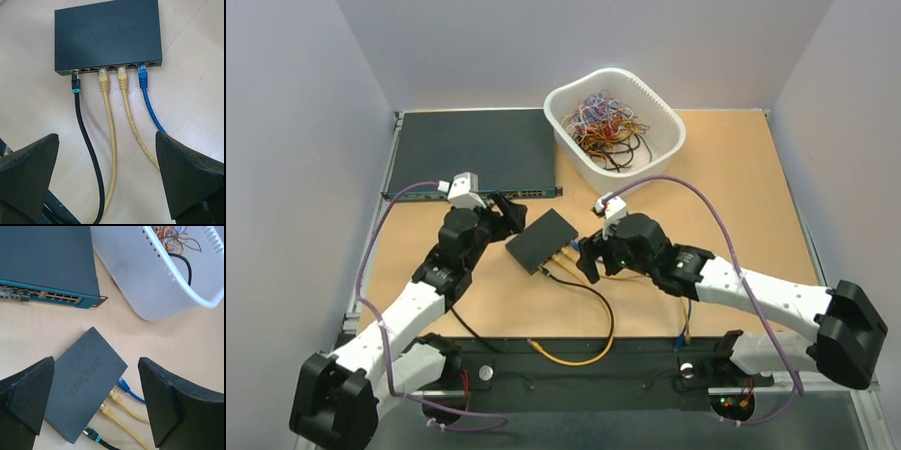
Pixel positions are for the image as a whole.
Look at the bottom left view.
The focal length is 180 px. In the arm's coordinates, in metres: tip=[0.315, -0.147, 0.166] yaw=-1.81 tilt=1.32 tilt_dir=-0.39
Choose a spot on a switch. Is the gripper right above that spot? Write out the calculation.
Switch: at (83, 384)
Spot straight below the gripper: (46, 386)
Gap right in the picture ≈ 0.050 m
Gap up in the picture ≈ 0.002 m
Picture right, in the arm's axes = (cos(yaw), sin(yaw)) = (cos(-1.81), sin(-1.81)) = (-0.237, -0.972)
Picture up, in the arm's axes = (-sin(yaw), cos(yaw)) = (0.972, -0.237)
Move = gap right × picture right + gap up × picture up = 0.050 × (-0.237, -0.972) + 0.002 × (0.972, -0.237) = (-0.010, -0.049) m
Target = tip + move = (0.315, -0.147) + (-0.010, -0.049) = (0.305, -0.196) m
Distance to move = √((-0.010)² + (-0.049)²) = 0.050 m
Lined up (within 0.02 m)? 0.050 ≥ 0.02, so no
